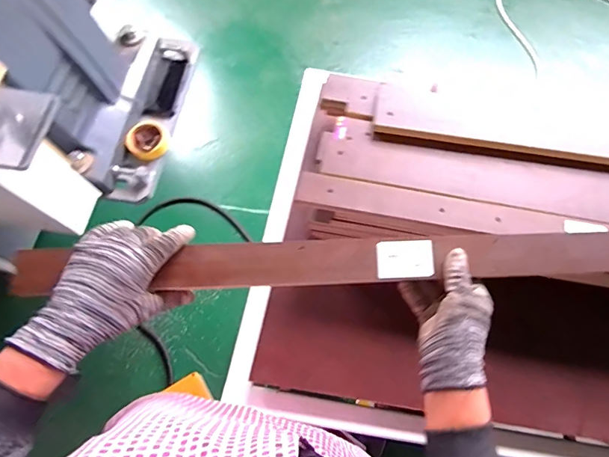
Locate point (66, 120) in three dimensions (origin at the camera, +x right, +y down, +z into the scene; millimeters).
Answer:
(-493, -222, 994)

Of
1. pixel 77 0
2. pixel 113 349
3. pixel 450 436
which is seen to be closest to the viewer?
pixel 450 436

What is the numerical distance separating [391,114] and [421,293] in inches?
13.61

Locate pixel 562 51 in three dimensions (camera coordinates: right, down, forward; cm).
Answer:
(128.4, -87.7, 198.2)

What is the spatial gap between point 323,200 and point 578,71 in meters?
1.953

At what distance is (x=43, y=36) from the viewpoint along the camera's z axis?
0.909 m

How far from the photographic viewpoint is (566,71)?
1928 millimetres

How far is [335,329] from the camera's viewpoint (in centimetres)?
69.6

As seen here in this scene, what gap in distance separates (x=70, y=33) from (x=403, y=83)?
0.693m

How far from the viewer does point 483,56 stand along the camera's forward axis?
6.585ft

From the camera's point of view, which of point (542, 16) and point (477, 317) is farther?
point (542, 16)

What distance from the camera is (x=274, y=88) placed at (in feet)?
6.383

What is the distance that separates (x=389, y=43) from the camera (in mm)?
2002

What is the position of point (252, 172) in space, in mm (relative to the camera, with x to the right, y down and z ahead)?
(-197, -223, 1782)

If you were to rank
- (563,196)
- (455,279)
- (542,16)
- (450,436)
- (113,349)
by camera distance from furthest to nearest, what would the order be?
(542,16) > (113,349) > (563,196) > (455,279) > (450,436)

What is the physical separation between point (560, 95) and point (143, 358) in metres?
2.095

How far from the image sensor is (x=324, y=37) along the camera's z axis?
200.3 centimetres

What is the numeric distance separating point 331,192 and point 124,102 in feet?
2.321

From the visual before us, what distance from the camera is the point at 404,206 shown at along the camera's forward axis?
62.2cm

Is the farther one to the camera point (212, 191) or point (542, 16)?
point (542, 16)

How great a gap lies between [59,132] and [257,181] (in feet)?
2.755

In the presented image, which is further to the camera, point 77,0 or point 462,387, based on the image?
point 77,0

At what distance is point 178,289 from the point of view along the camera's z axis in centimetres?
48.6
